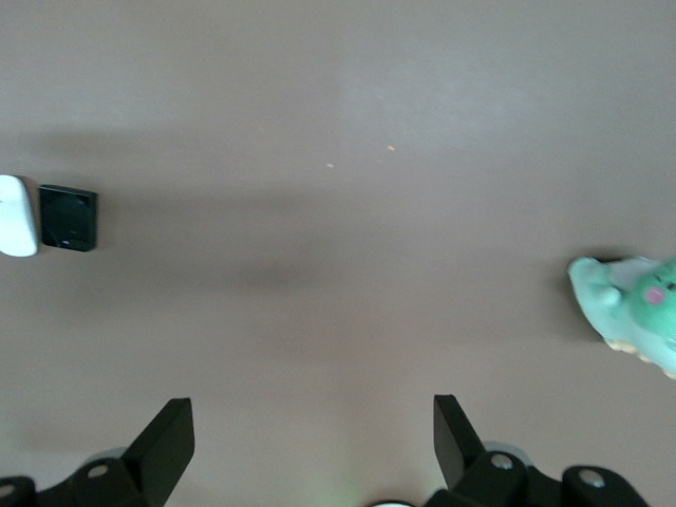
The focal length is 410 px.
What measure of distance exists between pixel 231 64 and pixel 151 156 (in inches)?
6.32

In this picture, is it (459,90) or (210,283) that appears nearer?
(459,90)

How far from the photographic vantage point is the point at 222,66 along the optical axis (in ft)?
1.66

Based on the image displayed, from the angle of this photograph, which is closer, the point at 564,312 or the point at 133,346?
the point at 564,312

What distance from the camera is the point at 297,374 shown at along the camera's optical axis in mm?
613

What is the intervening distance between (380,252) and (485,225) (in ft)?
0.47

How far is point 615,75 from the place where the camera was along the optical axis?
19.18 inches

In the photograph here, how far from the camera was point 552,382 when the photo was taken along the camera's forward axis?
1.958 feet

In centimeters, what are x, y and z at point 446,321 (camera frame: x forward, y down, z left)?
(58.0, 9.4, -15.0)

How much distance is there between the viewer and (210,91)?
51.4 cm

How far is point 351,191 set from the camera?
539 mm

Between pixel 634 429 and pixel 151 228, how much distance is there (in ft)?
2.52

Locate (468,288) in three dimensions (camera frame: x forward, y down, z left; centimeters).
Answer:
(56.6, 4.7, -17.7)

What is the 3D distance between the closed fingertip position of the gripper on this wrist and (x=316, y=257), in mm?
405

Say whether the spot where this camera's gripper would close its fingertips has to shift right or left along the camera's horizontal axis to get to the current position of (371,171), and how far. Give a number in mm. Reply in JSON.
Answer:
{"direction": "right", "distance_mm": 51}

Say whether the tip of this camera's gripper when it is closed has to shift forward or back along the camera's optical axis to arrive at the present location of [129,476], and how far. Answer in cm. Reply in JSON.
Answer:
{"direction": "back", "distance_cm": 5.9}

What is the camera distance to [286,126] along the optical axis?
1.709ft

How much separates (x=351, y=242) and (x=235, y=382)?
283mm

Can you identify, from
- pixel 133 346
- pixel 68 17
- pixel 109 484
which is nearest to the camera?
pixel 109 484

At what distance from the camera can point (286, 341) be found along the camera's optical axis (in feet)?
1.97

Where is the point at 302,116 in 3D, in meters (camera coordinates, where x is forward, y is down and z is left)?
(0.517, -0.175, 0.048)

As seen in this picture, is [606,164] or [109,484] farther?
[606,164]

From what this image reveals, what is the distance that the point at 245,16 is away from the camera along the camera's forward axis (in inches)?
19.28

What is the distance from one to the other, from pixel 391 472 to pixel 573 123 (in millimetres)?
573

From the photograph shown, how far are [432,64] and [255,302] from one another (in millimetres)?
391

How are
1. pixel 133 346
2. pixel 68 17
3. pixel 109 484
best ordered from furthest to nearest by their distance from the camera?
pixel 133 346
pixel 68 17
pixel 109 484

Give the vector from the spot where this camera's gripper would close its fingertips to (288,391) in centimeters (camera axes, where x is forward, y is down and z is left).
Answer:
(45.7, 14.8, 6.8)
